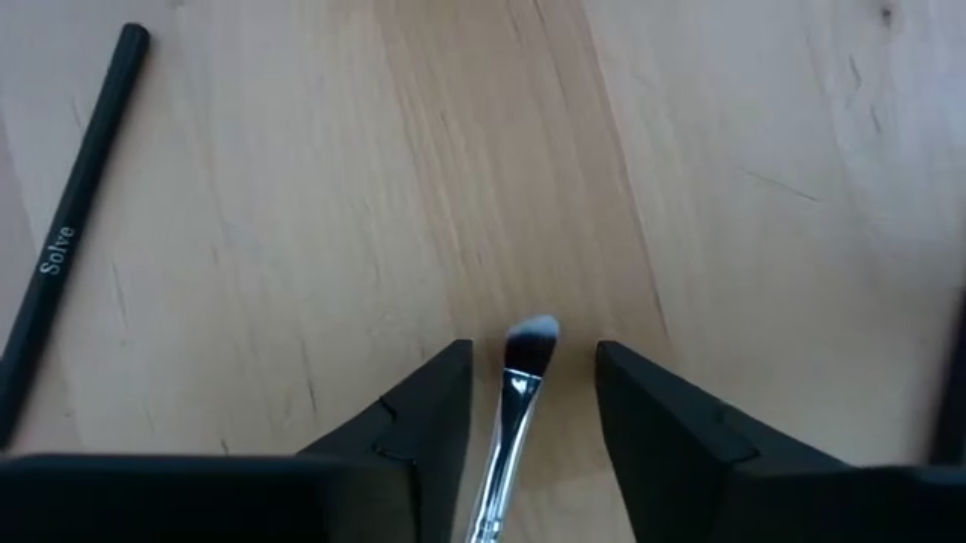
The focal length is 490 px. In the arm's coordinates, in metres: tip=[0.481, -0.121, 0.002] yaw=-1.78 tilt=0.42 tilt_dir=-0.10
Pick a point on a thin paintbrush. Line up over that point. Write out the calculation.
Thin paintbrush: at (515, 395)
Going straight down, the gripper lands at: (532, 361)
Error right in the picture ≈ -0.005 m
Error up in the picture ≈ -0.007 m
Picture right, in the arm's axes = (cos(yaw), sin(yaw)) = (cos(-1.78), sin(-1.78)) = (-0.208, -0.978)
Picture up, in the arm's axes = (-sin(yaw), cos(yaw)) = (0.978, -0.208)
Move = error right × picture right + error up × picture up = -0.005 × (-0.208, -0.978) + (-0.007) × (0.978, -0.208) = (-0.006, 0.006) m
New position = tip + move = (0.481, -0.121) + (-0.006, 0.006) = (0.475, -0.115) m
Length of the move = √((-0.006)² + 0.006²) = 0.008 m
Lined up already (within 0.02 m)? 0.008 < 0.02, so yes
